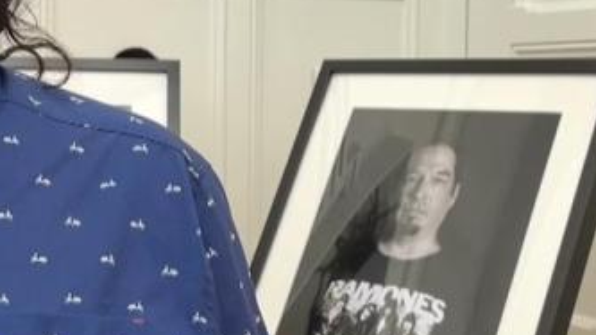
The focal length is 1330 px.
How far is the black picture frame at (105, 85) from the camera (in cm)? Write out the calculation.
Endpoints: (5, 60), (179, 127)
Actual size ≈ 28.7 cm
Apparent size = √((179 − 5)² + (127 − 60)²) = 186 px
Depth = focal length × actual size ÷ apparent size = 1330 × 28.7 ÷ 186 = 205.2 cm
